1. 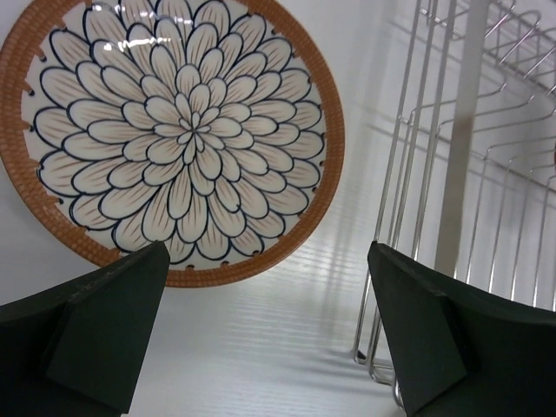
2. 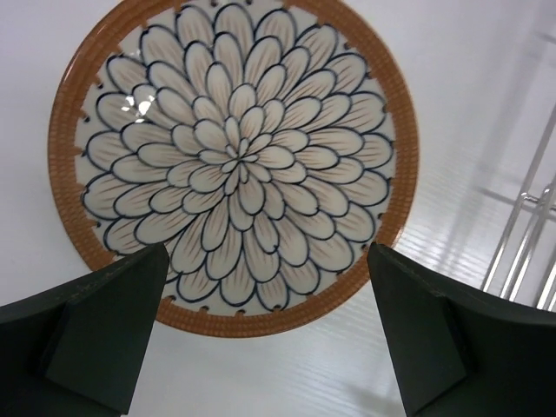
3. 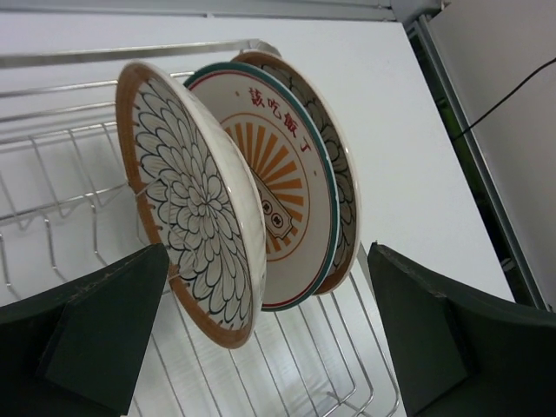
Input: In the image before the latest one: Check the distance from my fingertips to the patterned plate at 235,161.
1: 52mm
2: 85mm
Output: 2
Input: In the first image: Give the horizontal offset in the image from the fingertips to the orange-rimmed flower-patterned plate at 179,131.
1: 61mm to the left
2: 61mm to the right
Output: 1
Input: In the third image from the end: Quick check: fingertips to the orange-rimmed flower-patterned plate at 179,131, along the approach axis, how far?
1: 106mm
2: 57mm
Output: 1
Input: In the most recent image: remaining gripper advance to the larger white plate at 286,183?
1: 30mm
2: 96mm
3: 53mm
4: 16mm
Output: 2
